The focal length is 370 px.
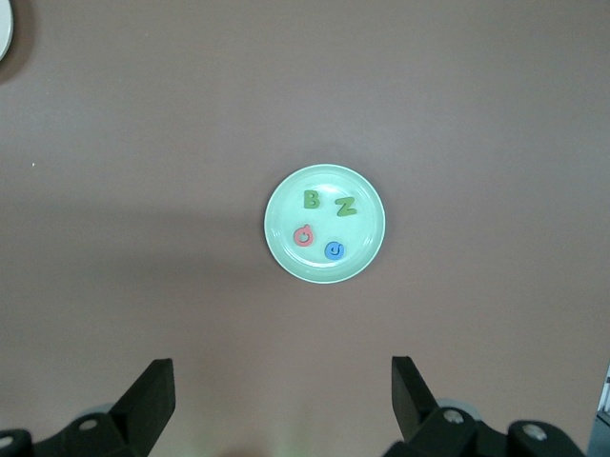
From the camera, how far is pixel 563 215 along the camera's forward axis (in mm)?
639

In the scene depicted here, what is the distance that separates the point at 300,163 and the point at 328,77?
0.144 m

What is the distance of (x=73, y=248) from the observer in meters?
0.625

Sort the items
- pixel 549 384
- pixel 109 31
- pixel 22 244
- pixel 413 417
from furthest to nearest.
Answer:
pixel 549 384 → pixel 22 244 → pixel 109 31 → pixel 413 417

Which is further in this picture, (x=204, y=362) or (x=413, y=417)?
(x=204, y=362)

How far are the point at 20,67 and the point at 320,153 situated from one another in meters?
0.493

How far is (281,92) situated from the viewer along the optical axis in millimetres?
594

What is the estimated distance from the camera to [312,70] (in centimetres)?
59.0

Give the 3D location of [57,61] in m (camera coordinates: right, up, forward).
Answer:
(-0.394, 0.266, 0.576)

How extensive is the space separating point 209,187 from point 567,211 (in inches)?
24.42

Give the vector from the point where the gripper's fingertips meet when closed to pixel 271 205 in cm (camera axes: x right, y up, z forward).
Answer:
(-4.8, 10.0, 43.9)

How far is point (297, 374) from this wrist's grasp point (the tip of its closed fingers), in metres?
0.549

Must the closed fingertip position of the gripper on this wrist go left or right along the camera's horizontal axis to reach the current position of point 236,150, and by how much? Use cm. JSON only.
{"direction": "left", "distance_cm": 10.5}

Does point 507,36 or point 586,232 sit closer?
point 507,36

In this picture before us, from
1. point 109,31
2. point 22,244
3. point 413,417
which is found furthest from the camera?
point 22,244

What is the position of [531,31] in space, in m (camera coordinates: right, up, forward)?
(0.362, 0.320, 0.590)

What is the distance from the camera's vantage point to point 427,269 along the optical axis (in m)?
0.648

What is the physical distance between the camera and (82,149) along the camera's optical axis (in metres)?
0.600

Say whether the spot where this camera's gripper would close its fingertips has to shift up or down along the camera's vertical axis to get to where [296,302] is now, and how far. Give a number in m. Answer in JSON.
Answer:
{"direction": "down", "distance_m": 0.068}

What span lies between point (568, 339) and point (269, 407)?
0.570 m

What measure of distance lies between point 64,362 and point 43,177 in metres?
0.329

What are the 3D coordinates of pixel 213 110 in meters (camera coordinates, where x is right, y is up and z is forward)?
(-0.153, 0.193, 0.596)

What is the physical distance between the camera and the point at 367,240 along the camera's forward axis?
0.629 meters

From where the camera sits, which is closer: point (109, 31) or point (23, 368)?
point (109, 31)

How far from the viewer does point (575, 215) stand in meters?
0.640

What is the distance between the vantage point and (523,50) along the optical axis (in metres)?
0.594

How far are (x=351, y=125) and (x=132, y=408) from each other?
0.557 m
